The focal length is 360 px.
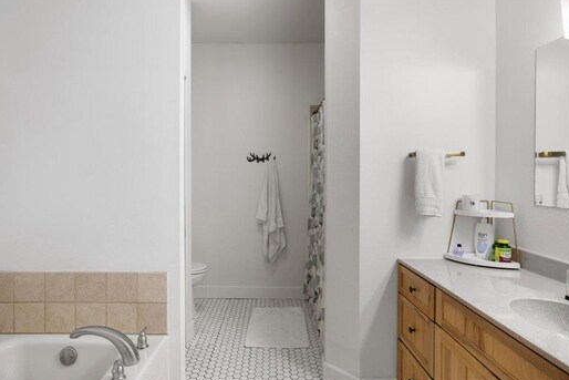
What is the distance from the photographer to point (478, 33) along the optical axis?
6.95 ft

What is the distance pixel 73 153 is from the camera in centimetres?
160

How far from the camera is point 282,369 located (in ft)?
7.70

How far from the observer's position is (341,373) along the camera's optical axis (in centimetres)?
215

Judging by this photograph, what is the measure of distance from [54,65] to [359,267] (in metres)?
1.85

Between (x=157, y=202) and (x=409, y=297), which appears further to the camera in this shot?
(x=409, y=297)

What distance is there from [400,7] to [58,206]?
6.87ft

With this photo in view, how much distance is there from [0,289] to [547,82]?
2745 mm

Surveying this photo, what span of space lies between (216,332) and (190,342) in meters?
0.25

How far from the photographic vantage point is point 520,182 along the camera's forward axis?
6.43 ft

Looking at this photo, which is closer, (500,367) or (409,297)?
(500,367)

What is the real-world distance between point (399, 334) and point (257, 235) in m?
1.96

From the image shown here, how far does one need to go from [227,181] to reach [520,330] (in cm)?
300

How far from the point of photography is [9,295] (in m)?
1.58

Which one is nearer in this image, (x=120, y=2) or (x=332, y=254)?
(x=120, y=2)

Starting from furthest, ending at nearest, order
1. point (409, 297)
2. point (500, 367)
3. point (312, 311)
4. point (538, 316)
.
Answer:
point (312, 311) > point (409, 297) > point (538, 316) > point (500, 367)

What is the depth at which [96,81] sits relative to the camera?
160 cm

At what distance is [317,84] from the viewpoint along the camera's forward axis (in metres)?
3.74

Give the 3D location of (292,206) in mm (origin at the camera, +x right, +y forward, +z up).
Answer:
(81, 3766, -174)

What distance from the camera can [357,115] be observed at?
2.08 m

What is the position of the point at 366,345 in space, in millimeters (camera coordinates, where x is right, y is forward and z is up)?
(465, 2076, -881)

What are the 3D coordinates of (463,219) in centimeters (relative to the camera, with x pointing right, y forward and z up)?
(102, 212, -17)

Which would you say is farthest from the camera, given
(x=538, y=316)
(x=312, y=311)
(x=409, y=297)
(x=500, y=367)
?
(x=312, y=311)
